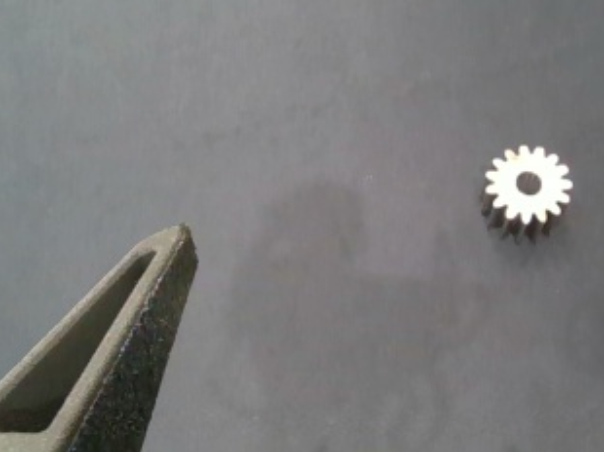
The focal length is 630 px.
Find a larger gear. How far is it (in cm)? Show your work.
Pixel: (528, 184)
Opposite edges: (522, 235), (532, 150)
Size in pixels = sqrt((532 - 522)**2 + (235 - 150)**2) = 86 px
Actual size ~ 5.2 cm
Depth = focal length * actual size / size in pixels = 630 * 5.2 / 86 = 38.1 cm
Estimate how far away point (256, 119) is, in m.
0.427
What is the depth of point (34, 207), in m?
0.406
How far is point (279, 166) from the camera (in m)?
0.415
